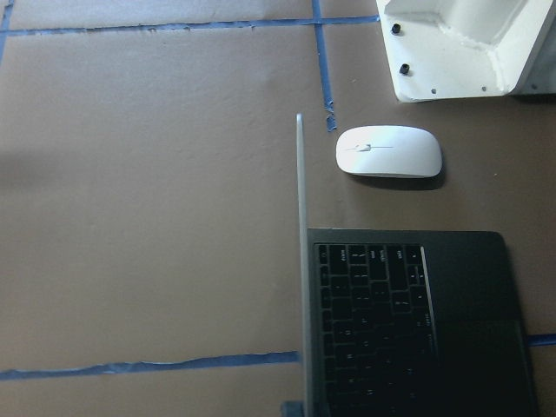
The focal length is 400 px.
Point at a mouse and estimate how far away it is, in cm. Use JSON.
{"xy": [371, 151], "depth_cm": 42.4}
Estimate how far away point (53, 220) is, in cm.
42.2
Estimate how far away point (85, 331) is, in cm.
38.6
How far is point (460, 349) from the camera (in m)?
0.364
